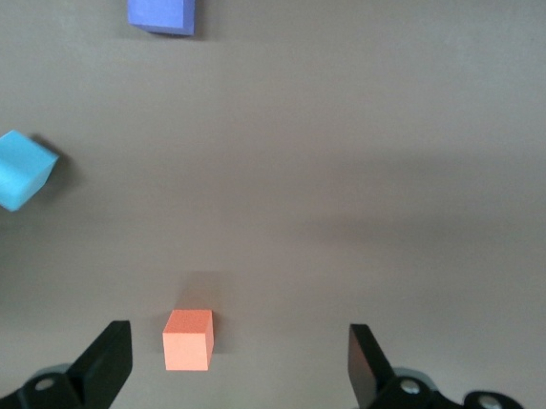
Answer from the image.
Going by the photo, to move the orange block at x=190, y=339 to where the blue block at x=13, y=170 is, would you go right or left?
A: right
B: left
Answer: B
Based on this camera view, which vertical direction (up or down) moves the gripper toward the blue block at x=13, y=170?
A: up
B: down
Answer: A
gripper needs to close in on the orange block at x=190, y=339 — up or down in the frame?
A: up
B: down
Answer: B
